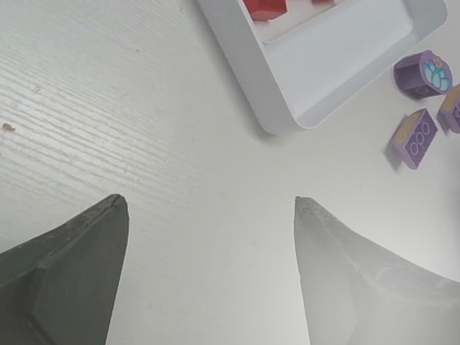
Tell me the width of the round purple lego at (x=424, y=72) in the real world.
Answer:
~6.2 centimeters.
